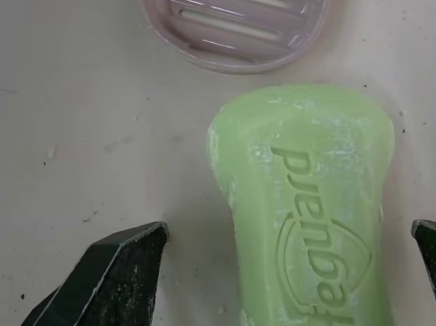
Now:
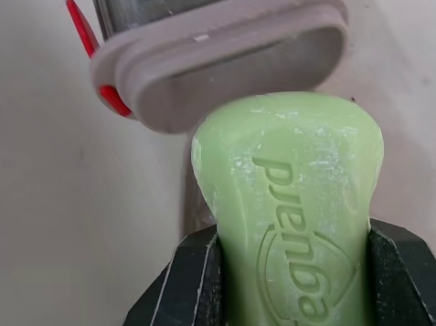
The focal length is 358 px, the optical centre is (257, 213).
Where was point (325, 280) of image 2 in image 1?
moved
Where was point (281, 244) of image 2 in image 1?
moved
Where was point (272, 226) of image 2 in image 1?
moved
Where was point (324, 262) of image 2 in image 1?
moved
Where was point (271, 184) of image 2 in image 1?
moved
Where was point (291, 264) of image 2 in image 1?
moved
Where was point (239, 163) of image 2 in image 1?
moved
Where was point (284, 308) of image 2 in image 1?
moved
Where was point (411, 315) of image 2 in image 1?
on the gripper
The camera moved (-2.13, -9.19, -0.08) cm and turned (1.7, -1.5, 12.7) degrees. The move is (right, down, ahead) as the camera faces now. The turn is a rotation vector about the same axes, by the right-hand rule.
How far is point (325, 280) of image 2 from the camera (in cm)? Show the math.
Same point in image 1: it moved, so can't triangulate
Depth ≈ 7.5 cm
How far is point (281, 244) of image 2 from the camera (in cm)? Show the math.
Same point in image 1: it moved, so can't triangulate
Depth ≈ 7.7 cm
